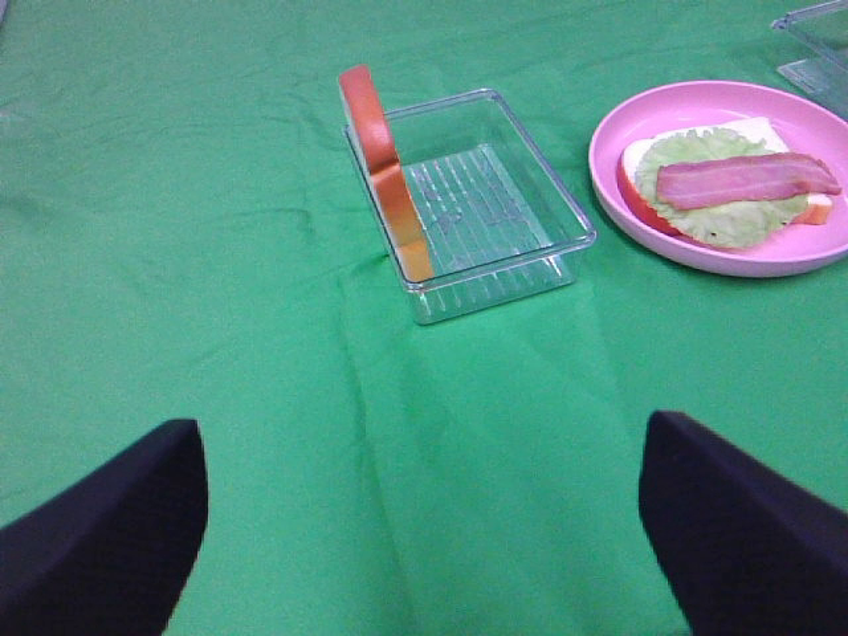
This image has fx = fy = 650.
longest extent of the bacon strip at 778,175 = 12.8 centimeters
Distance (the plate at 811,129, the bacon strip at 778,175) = 9.7 centimeters
